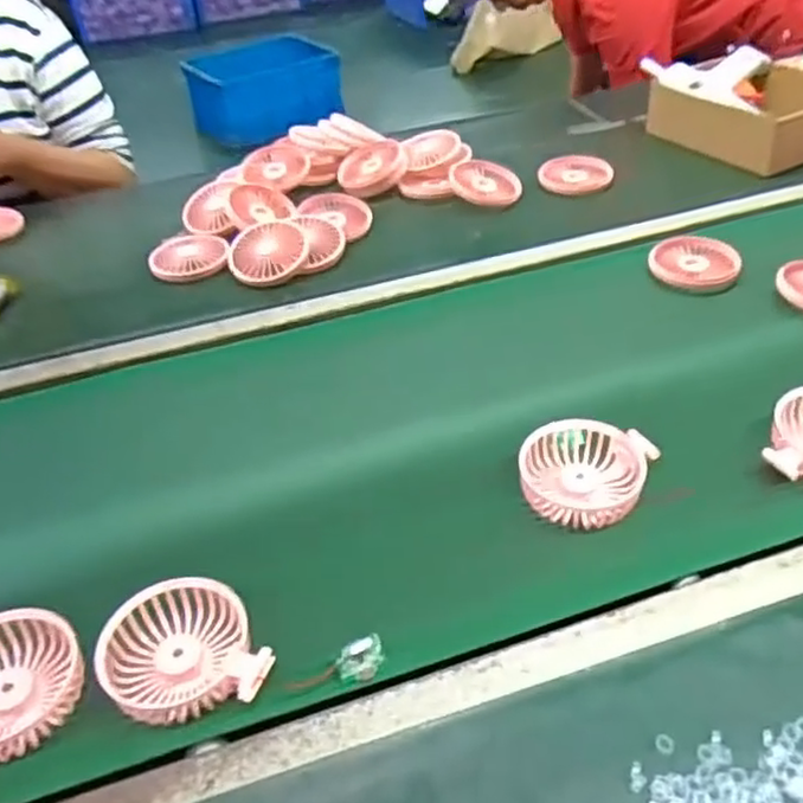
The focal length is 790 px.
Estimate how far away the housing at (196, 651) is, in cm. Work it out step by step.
Opposite edges: (93, 657), (275, 657)
Physical size ≈ 11.4 cm
Size in the image = 275 − 93 = 182 px
Depth = focal length × physical size ÷ size in the image = 790 × 11.4 ÷ 182 = 49.5 cm
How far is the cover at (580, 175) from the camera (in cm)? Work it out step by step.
Opposite edges: (536, 174), (614, 174)
Physical size ≈ 9.6 cm
Size in the image = 614 − 536 = 78 px
Depth = focal length × physical size ÷ size in the image = 790 × 9.6 ÷ 78 = 97.2 cm
